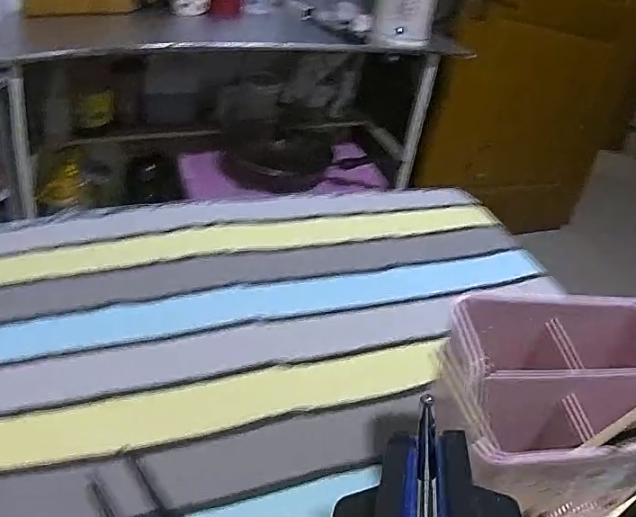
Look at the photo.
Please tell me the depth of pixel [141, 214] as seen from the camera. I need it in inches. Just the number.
23.1
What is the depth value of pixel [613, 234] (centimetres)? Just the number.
220.3
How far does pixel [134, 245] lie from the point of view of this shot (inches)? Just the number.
21.4
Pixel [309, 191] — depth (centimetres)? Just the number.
143.2
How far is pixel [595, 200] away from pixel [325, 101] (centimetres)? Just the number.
155.2
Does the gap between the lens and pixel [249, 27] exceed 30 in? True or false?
true
